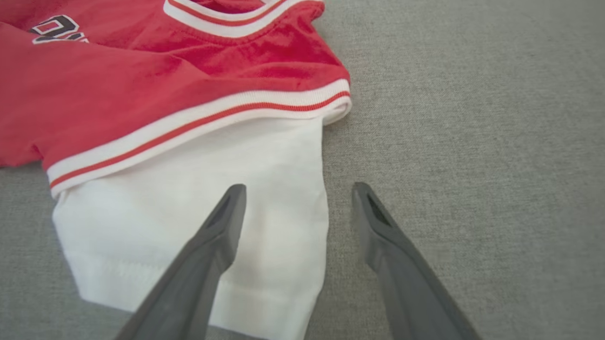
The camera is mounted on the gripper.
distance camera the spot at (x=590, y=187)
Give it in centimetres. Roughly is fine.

12 centimetres

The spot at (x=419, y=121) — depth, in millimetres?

143 millimetres

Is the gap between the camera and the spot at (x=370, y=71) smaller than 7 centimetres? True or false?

False

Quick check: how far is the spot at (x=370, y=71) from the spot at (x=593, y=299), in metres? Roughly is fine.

0.15 metres

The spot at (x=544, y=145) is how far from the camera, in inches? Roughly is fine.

5 inches

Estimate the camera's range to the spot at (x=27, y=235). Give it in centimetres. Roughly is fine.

13 centimetres

